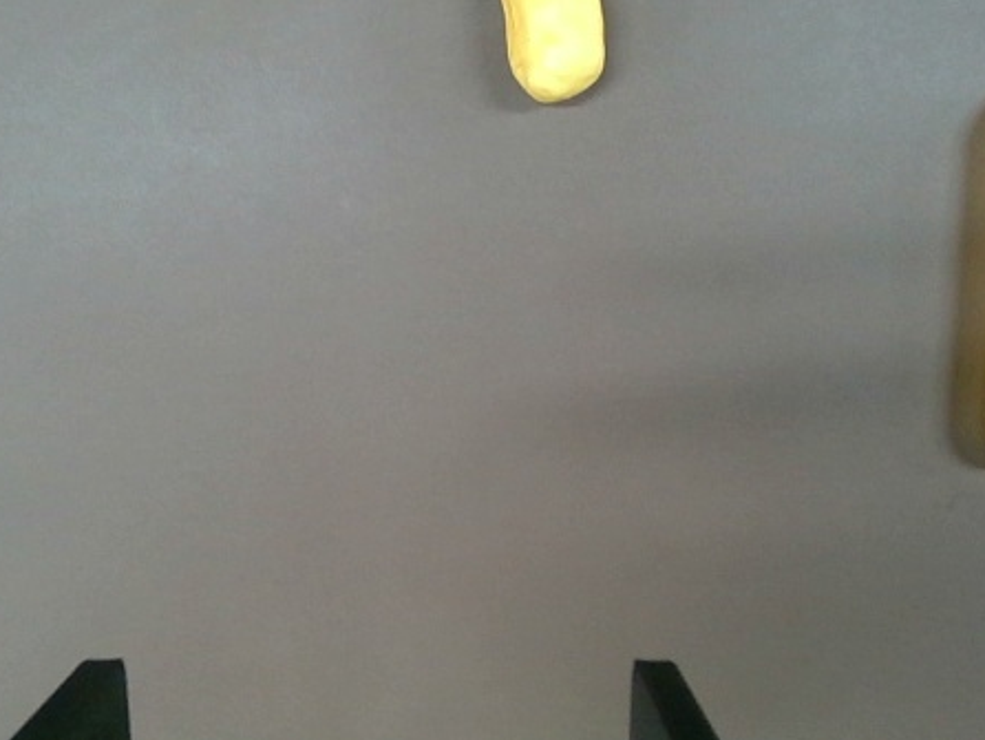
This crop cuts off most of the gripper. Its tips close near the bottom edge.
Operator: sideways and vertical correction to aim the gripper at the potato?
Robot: Right 7.9 cm, up 25.4 cm.
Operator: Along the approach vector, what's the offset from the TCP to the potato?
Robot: 35.9 cm.
